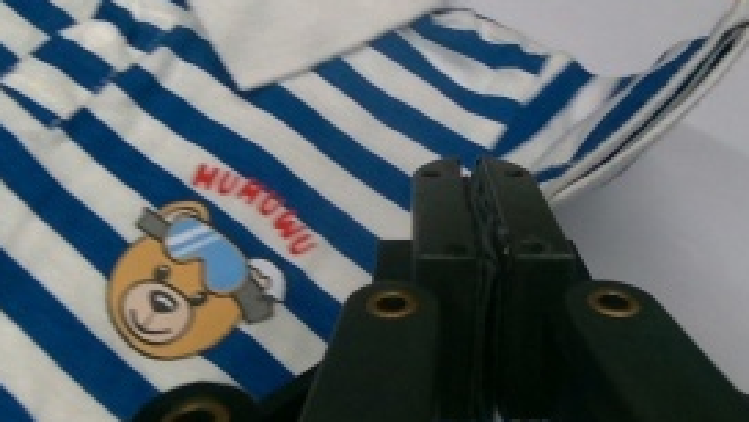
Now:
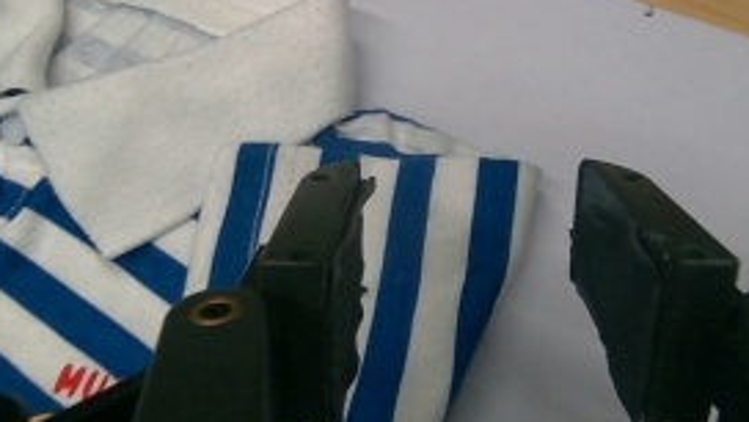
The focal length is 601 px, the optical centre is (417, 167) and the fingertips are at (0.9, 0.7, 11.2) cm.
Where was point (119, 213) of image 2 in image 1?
[255, 55]
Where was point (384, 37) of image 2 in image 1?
out of view
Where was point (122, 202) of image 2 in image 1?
[258, 46]
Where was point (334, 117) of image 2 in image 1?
[431, 6]
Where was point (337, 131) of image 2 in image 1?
[432, 19]
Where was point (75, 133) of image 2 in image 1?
out of view
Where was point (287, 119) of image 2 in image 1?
[395, 2]
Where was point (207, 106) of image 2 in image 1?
out of view
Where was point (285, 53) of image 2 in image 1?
out of view
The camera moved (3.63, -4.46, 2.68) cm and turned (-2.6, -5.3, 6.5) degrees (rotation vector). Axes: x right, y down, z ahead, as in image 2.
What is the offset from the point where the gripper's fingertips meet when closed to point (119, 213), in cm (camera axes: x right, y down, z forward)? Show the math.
Match in image 1: (255, 55)
Lens distortion: small
Without the rotation = (255, 55) rotated by (2.6, 5.3, -6.5) degrees = (299, 45)
Shift in x = 299 - 119 = 180 px
Pixels from centre = 299 - 417 = -118 px
Depth = (focal length × move right - pixels from centre × move ahead) / shift = (601 × 3.63 - (-118) × 2.68) / 180 = (2181.63 - (-316.24)) / 180 = 2497.87 / 180 = 13.9 cm
Right of the camera = (x - centre x) × depth / focal length = (119 - 417) × 13.9 / 601 = -6.9 cm
Down from the camera = (y - centre y) × depth / focal length = (213 - 167) × 13.9 / 601 = 1.1 cm
From the fingertips = (right, down, depth) - fingertips = (-6.9, 1.1, 13.9) - (0.9, 0.7, 11.2) = (-7.8, 0.4, 2.7) cm
If I closed now, would that point be between the fingertips? no
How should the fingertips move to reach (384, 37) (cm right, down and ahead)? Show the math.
Match in image 1: out of view, so can't triangulate
Depth by eye ≈ 17.6 cm
Right of the camera = (x - centre x) × depth / focal length = (384 - 417) × 17.6 / 601 = -1.0 cm
Down from the camera = (y - centre y) × depth / focal length = (37 - 167) × 17.6 / 601 = -3.8 cm
From the fingertips = (right, down, depth) - fingertips = (-1.0, -3.8, 17.6) - (0.9, 0.7, 11.2) = (-1.9, -4.5, 6.4) cm
If I closed now, would that point be between the fingertips? no
